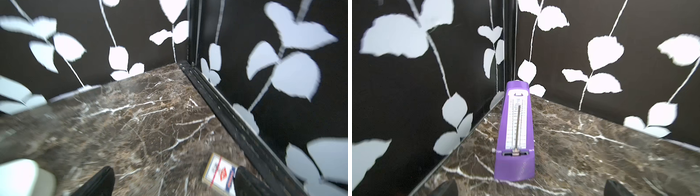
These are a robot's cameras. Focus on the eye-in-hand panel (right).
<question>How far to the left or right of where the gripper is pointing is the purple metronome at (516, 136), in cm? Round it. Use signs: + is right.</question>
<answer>-3</answer>
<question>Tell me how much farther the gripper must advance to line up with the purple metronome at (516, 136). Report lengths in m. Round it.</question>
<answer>0.17</answer>
